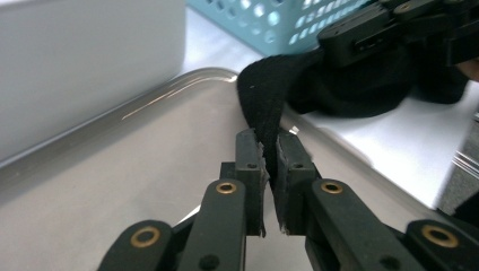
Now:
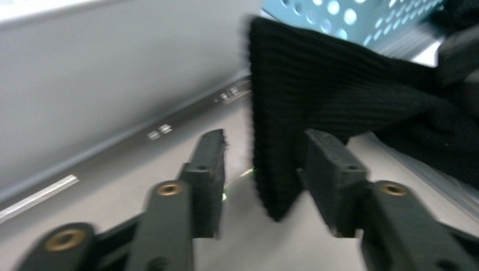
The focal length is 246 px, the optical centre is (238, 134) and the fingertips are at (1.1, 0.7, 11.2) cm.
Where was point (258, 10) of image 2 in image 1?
[186, 9]
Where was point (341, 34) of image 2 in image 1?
[268, 35]
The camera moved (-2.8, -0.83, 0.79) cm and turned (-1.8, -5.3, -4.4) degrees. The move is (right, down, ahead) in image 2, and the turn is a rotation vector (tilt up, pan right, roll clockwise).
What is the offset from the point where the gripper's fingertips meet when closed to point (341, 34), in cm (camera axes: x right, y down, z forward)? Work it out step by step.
In image 1: (268, 35)
Lens distortion: small
Corrected for the turn = (268, 35) rotated by (1.8, 5.3, 4.4) degrees = (300, 28)
Disparity in x = 300 - 341 = -41 px
Pixels from centre = 300 - 238 = 62 px
Depth = (focal length * move right - pixels from centre * move ahead) / disparity = (246 * (-2.8) - 62 * 0.79) / (-41) = (-688.8 - 48.98) / (-41) = -737.78 / (-41) = 18.0 cm
Right of the camera = (x - centre x) * depth / focal length = (341 - 238) * 18.0 / 246 = 7.5 cm
Down from the camera = (y - centre y) * depth / focal length = (34 - 134) * 18.0 / 246 = -7.3 cm
From the fingertips = (right, down, depth) - fingertips = (7.5, -7.3, 18.0) - (1.1, 0.7, 11.2) = (6.4, -8.0, 6.8) cm
If I closed now, would that point be between the fingertips? no
